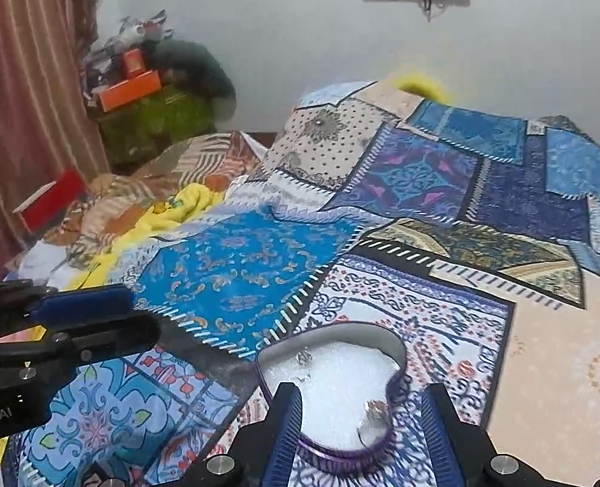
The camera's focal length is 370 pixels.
| depth of pixel (78, 420) | 9.8 inches |
| pixel (373, 147) camera depth | 26.3 inches |
| lens-to-pixel (142, 455) distance | 8.7 inches |
| Euclidean pixel (587, 261)–pixel (373, 147) | 16.7 inches |
| pixel (587, 261) depth (from camera) | 14.1 inches |
